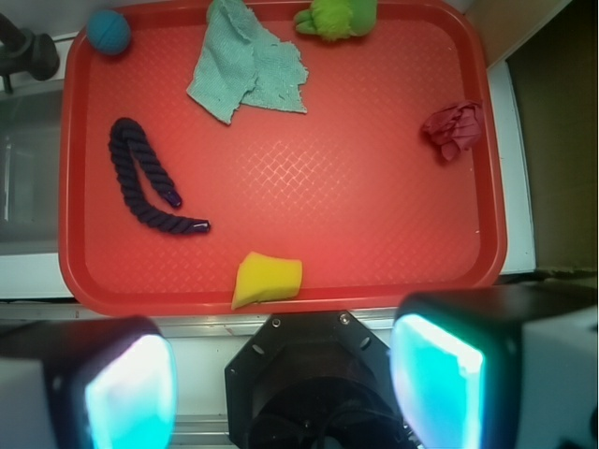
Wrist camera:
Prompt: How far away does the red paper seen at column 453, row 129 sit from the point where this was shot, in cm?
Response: 26.2 cm

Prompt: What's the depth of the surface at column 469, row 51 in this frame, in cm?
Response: 29.3 cm

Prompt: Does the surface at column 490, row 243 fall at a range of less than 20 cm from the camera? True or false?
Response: false

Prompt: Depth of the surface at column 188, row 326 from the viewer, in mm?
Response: 284 mm

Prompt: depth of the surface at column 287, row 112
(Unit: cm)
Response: 29.6 cm

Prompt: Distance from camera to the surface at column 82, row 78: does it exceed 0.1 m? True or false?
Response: true

